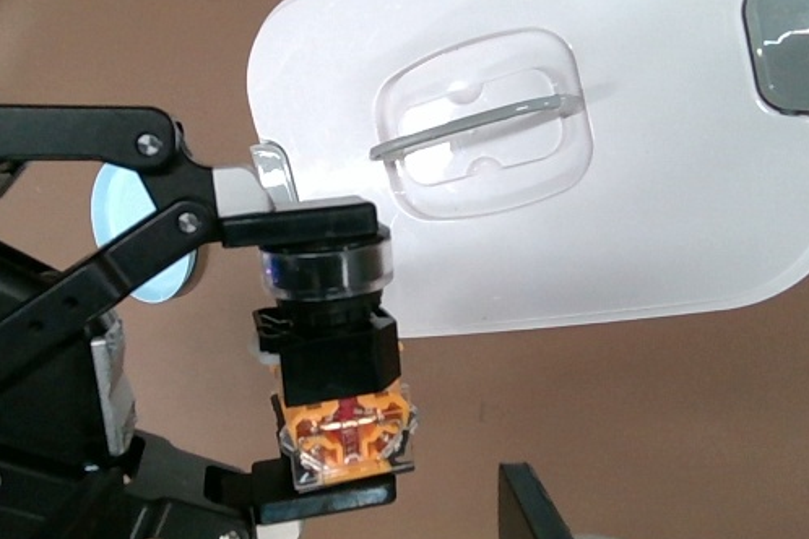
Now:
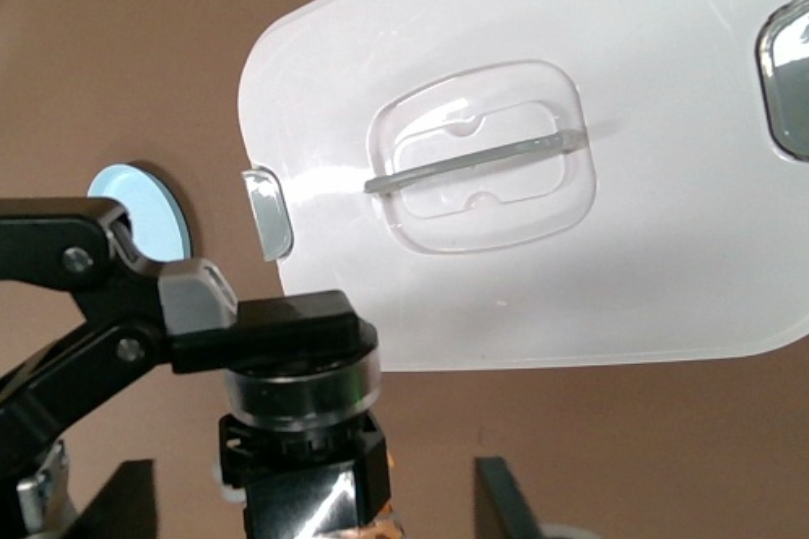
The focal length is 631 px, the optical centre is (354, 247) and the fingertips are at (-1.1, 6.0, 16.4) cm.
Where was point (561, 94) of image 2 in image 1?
[558, 61]
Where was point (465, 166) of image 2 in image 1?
[466, 128]
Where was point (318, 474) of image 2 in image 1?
[340, 342]
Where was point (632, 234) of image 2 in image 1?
[628, 192]
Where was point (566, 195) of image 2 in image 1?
[564, 158]
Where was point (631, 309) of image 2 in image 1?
[627, 265]
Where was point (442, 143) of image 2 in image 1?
[445, 111]
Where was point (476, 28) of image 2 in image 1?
out of view
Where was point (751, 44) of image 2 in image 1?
[737, 5]
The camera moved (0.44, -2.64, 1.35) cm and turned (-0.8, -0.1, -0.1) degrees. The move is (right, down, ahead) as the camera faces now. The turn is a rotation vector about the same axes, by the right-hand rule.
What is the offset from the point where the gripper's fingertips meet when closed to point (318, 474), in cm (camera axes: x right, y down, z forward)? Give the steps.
Match in image 1: (340, 342)
Lens distortion: small
With the camera's turn undone = (340, 342) rotated by (0.8, 0.1, 0.1) degrees = (341, 333)
Shift in y = 333 - 474 = -141 px
Pixels from centre = 333 - 247 = 86 px
Depth = (focal length * move down - pixels from centre * move ahead) / shift = (631 * (-2.64) - 86 * 1.35) / (-141) = (-1665.84 - 116.1) / (-141) = -1781.94 / (-141) = 12.6 cm
Right of the camera = (x - centre x) * depth / focal length = (318 - 354) * 12.6 / 631 = -0.7 cm
Down from the camera = (y - centre y) * depth / focal length = (474 - 247) * 12.6 / 631 = 4.5 cm
From the fingertips = (right, down, depth) - fingertips = (-0.7, 4.5, 12.6) - (-1.1, 6.0, 16.4) = (0.4, -1.5, -3.8) cm
Between the fingers? no
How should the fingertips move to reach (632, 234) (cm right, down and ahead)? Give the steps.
Match in image 1: (628, 192)
Lens distortion: small
With the camera's turn undone = (628, 192) rotated by (0.8, 0.1, 0.1) degrees = (630, 184)
Shift in y = 184 - 234 = -50 px
Pixels from centre = 184 - 247 = -63 px
Depth = (focal length * move down - pixels from centre * move ahead) / shift = (631 * (-2.64) - (-63) * 1.35) / (-50) = (-1665.84 - (-85.05)) / (-50) = -1580.79 / (-50) = 31.6 cm
Right of the camera = (x - centre x) * depth / focal length = (632 - 354) * 31.6 / 631 = 13.9 cm
Down from the camera = (y - centre y) * depth / focal length = (234 - 247) * 31.6 / 631 = -0.7 cm
From the fingertips = (right, down, depth) - fingertips = (13.9, -0.7, 31.6) - (-1.1, 6.0, 16.4) = (15.0, -6.7, 15.2) cm
Between the fingers? no
